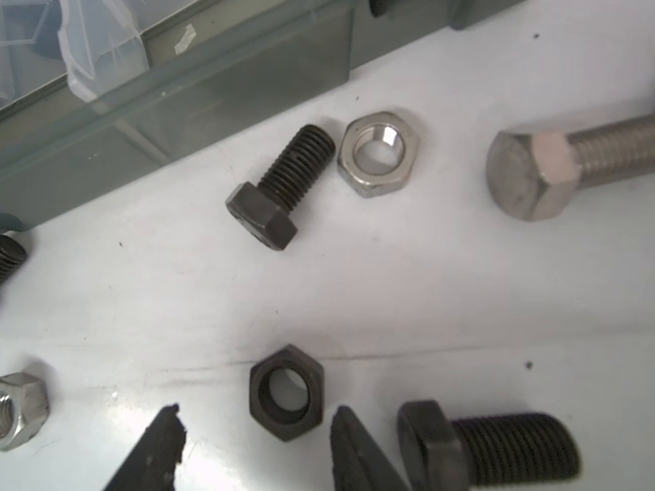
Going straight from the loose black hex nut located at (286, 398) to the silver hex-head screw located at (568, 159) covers 10.5 cm.
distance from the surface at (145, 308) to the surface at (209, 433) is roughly 5.1 cm
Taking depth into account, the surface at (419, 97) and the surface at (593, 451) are 11.2 cm apart.
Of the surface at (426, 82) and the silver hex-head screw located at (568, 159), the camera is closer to the silver hex-head screw located at (568, 159).
